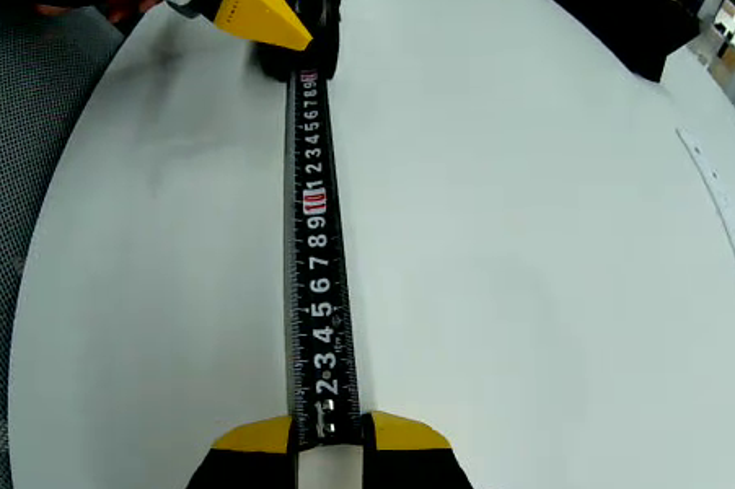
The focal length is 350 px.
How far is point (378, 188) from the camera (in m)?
0.167
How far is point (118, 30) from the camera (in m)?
0.284
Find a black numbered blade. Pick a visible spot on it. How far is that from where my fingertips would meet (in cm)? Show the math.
Where the fingertips would meet: pixel (340, 401), depth ~ 12.5 cm
Black numbered blade: pixel (325, 396), depth ~ 10.7 cm
Forward = object depth - fingertip depth = 10.7 - 12.5 = -1.8 cm
Right of the fingertips ~ -0.6 cm
Down from the fingertips ~ -1.1 cm
Total distance = sqrt(forward**2 + right**2 + down**2) = sqrt((-1.8)**2 + (-0.6)**2 + (-1.1)**2) = 2.2 cm
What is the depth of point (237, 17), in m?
0.130
